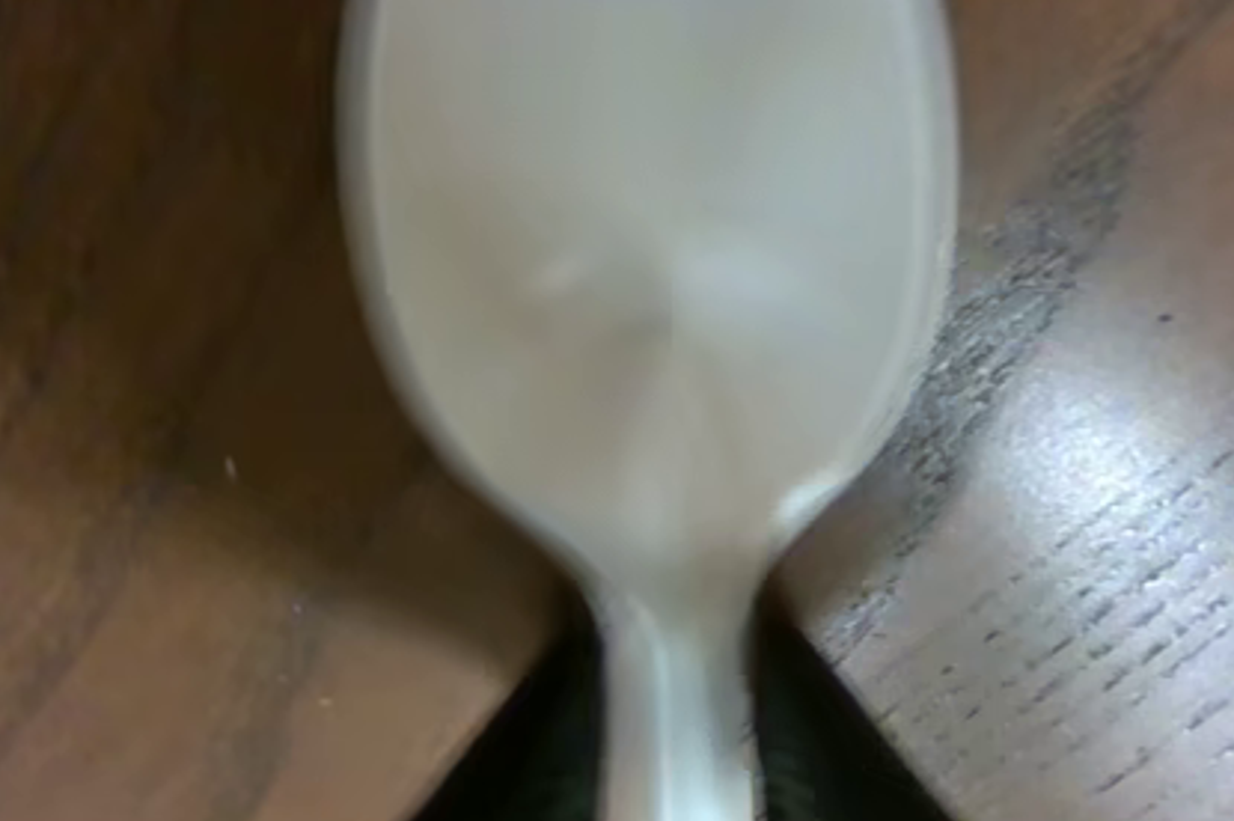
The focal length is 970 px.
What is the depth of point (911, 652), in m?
0.094
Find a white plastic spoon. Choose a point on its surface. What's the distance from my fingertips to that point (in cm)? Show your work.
Where the fingertips would meet: pixel (661, 704), depth ≈ 9.5 cm
White plastic spoon: pixel (649, 120), depth ≈ 6.9 cm
Forward = object depth − fingertip depth = 6.9 − 9.5 = -2.6 cm
Right of the fingertips ≈ -0.1 cm
Down from the fingertips ≈ -5.1 cm
Straight-line distance = √(forward² + right² + down²) = √((-2.6)² + (-0.1)² + (-5.1)²) = 5.7 cm
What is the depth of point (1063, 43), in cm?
6.8
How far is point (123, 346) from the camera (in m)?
0.079
